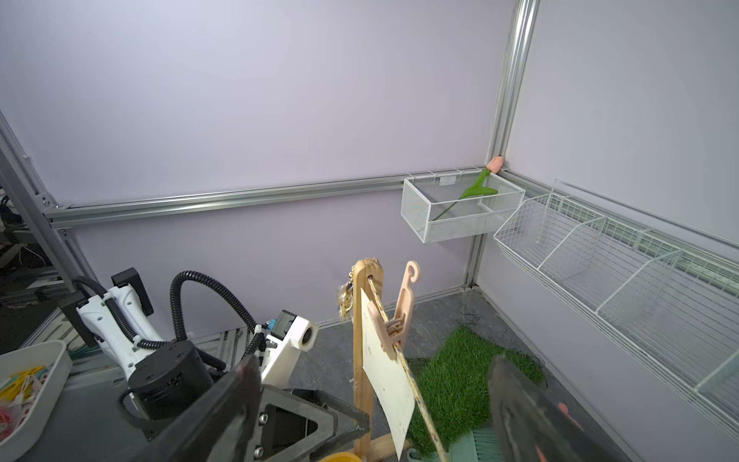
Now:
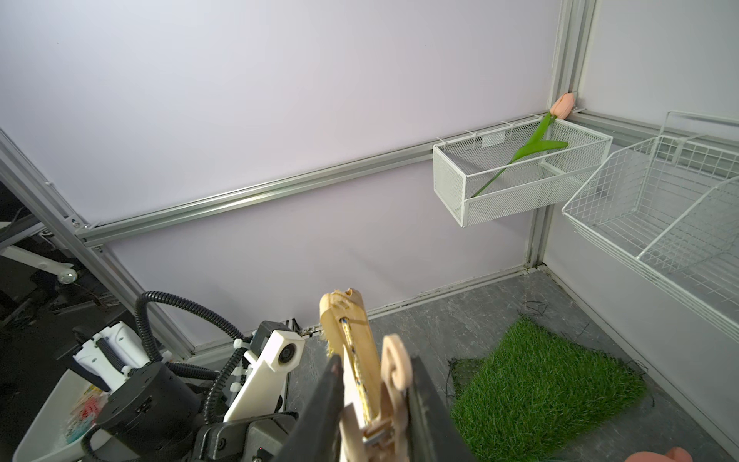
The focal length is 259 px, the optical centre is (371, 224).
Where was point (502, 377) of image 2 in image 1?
[445, 369]
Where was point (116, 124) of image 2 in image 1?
[121, 113]
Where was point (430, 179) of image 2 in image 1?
[397, 205]
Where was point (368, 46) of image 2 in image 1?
[363, 94]
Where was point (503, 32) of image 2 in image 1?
[458, 105]
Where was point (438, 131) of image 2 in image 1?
[406, 168]
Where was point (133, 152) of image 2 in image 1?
[132, 140]
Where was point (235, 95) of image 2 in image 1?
[246, 109]
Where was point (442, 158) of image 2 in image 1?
[411, 188]
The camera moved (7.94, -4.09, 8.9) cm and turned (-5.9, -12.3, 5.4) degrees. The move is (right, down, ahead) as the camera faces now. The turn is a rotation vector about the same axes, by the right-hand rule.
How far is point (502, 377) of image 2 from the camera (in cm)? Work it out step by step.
In image 1: (445, 369)
Lens distortion: small, but non-square pixels can throw off triangulation
Depth by eye ~ 48.1 cm
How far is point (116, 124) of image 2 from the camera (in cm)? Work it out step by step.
In image 1: (121, 113)
Lens distortion: small
With the camera's turn undone = (121, 113) rotated by (5.9, 12.3, -5.4) degrees = (195, 120)
Parallax in x = 195 - 116 = 79 px
Pixels from centre = 195 - 371 = -176 px
Depth = (focal length * move right - pixels from centre * move ahead) / parallax = (259 * 7.94 - (-176) * 8.9) / 79 = (2056.46 - (-1566.4)) / 79 = 3622.86 / 79 = 45.9 cm
